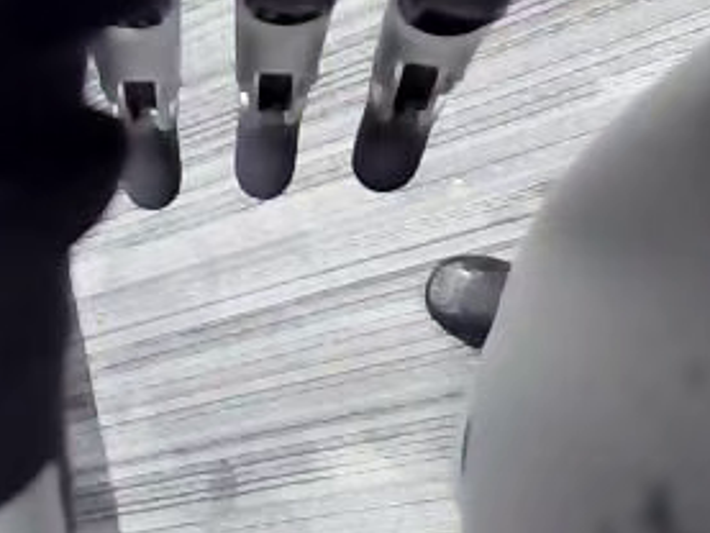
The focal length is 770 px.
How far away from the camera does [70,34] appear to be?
0.054 metres

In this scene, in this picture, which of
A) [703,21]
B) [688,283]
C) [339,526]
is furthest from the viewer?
[339,526]

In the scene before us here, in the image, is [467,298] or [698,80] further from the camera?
[467,298]

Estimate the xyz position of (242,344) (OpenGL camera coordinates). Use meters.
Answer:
(-0.092, -0.065, -0.628)

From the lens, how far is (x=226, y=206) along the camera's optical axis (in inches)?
24.98

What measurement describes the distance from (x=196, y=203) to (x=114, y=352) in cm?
15.2

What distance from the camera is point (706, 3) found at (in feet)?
1.765

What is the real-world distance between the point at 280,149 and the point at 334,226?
0.422 m

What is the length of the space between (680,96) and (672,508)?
0.077m

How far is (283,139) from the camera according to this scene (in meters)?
0.183

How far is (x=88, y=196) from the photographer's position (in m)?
0.060

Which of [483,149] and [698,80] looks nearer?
[698,80]

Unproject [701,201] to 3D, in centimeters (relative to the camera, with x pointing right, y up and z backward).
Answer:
(4.2, 0.8, -10.6)

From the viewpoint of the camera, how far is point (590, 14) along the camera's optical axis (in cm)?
56.2

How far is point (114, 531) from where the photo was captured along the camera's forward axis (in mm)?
654

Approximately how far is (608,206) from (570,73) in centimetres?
46.4

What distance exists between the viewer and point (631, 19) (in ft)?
1.815

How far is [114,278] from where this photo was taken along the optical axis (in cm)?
66.1

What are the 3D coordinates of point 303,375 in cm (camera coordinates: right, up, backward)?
(-4.1, -8.7, -61.4)

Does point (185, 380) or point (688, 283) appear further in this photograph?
point (185, 380)

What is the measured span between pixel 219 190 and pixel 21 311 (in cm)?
58.9

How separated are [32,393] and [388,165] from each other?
0.414ft

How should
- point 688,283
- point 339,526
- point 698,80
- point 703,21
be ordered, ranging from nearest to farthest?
point 688,283, point 698,80, point 703,21, point 339,526
